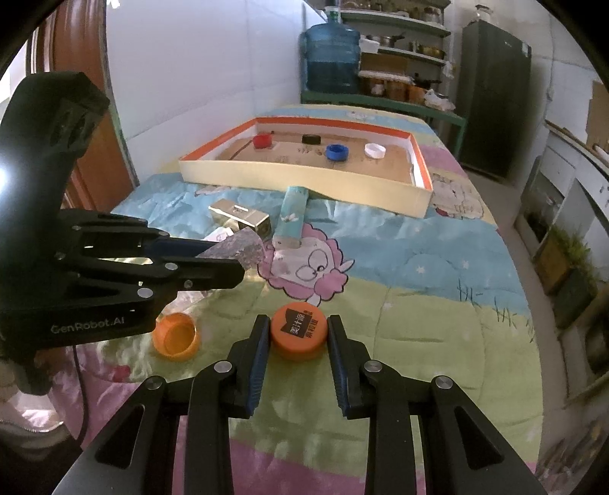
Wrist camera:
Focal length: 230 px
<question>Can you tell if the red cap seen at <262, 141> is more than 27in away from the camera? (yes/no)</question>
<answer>no</answer>
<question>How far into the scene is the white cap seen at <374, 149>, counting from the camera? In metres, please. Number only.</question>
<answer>0.307</answer>
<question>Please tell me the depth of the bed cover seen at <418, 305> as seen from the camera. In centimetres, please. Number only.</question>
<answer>14.4</answer>
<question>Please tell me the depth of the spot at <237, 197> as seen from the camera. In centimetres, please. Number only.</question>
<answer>23.4</answer>
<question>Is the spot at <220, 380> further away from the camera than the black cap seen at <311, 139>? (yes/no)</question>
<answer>no</answer>
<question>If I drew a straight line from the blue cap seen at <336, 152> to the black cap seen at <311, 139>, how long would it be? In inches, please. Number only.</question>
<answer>2.9</answer>
